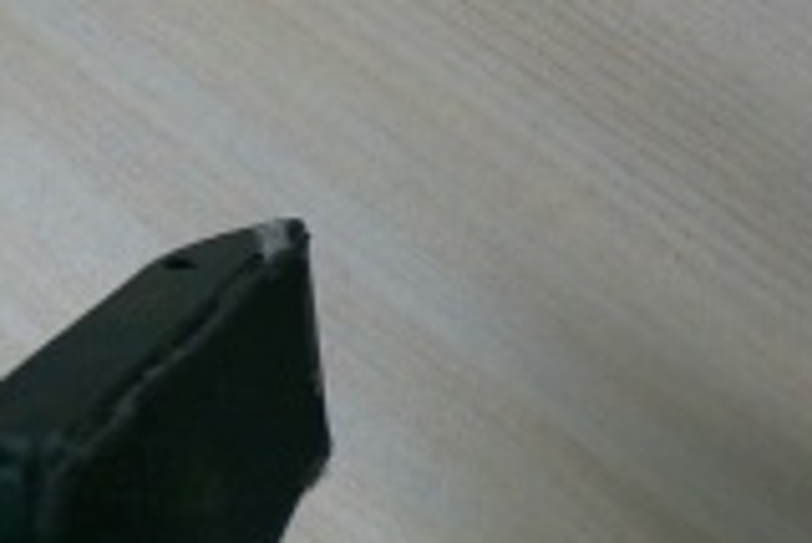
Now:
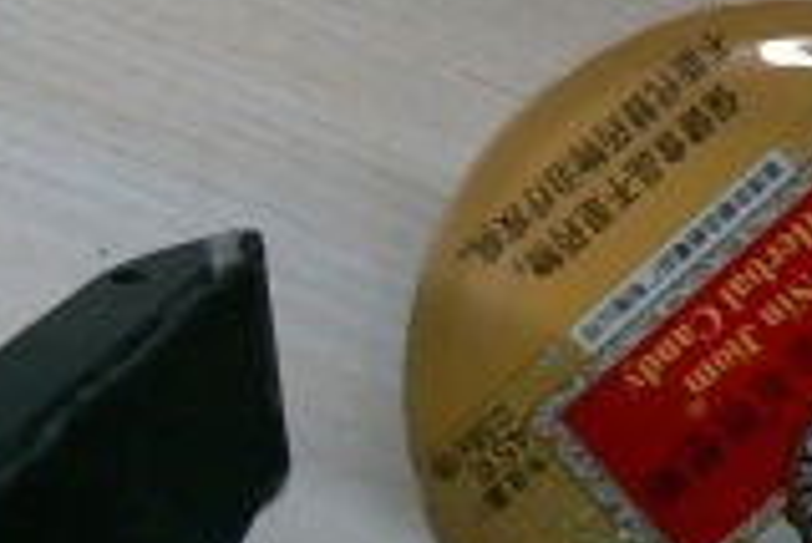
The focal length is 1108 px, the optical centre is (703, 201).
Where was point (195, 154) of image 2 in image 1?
out of view
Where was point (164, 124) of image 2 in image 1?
out of view
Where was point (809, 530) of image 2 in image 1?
out of view
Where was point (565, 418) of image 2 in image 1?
out of view
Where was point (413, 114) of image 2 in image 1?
out of view
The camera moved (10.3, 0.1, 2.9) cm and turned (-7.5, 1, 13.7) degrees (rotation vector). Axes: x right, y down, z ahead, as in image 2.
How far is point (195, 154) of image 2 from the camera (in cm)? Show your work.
In image 1: out of view, so can't triangulate
Depth ≈ 12.3 cm
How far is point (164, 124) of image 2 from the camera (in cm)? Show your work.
In image 1: out of view, so can't triangulate
Depth ≈ 12.3 cm
